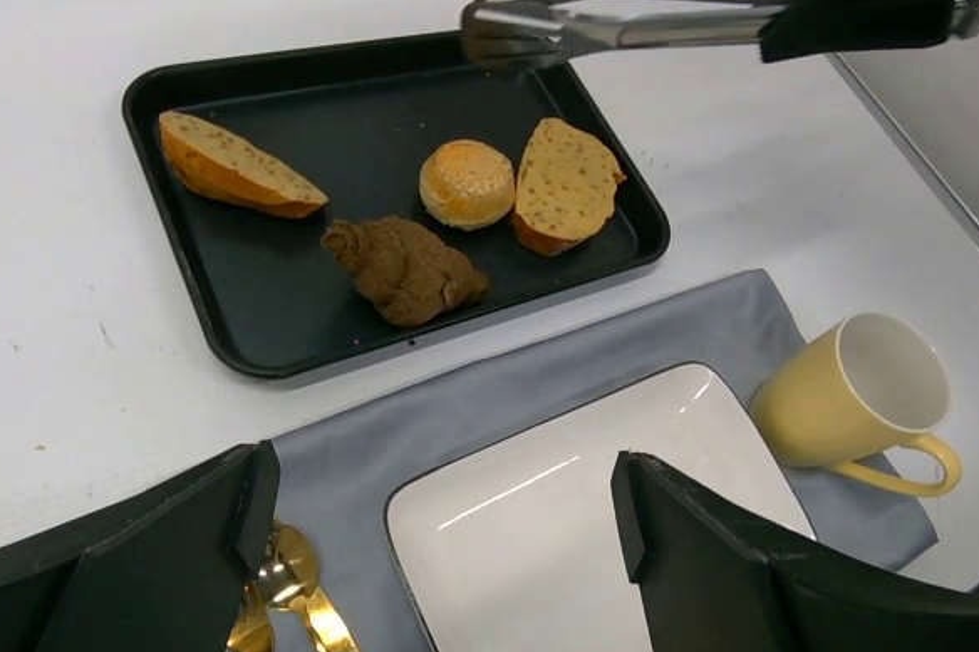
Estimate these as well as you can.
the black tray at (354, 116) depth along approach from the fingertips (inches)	15.2
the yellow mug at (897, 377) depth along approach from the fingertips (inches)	7.5
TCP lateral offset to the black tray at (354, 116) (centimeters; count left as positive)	8.2
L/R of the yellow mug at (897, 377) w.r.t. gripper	right
